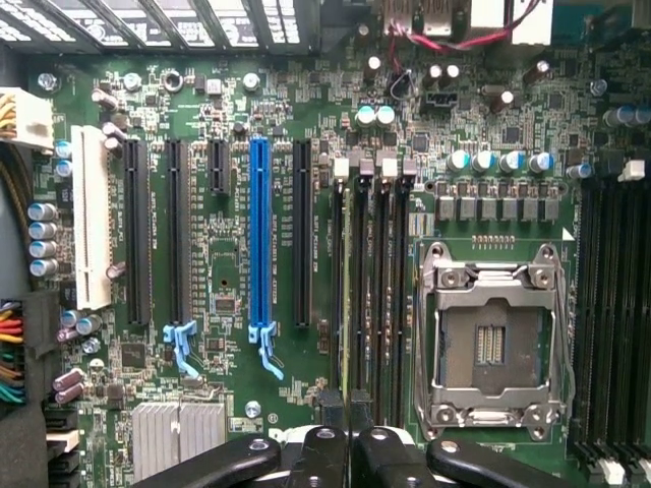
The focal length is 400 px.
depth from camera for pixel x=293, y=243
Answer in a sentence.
Pixel x=293, y=243 has a depth from the camera of 200 millimeters.
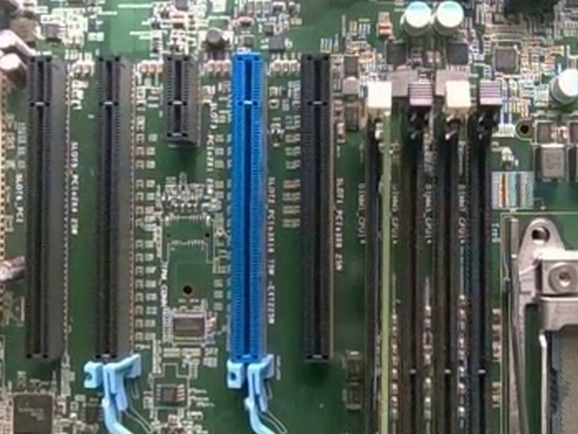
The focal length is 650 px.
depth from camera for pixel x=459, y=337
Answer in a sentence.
Pixel x=459, y=337 has a depth from the camera of 194 millimeters.
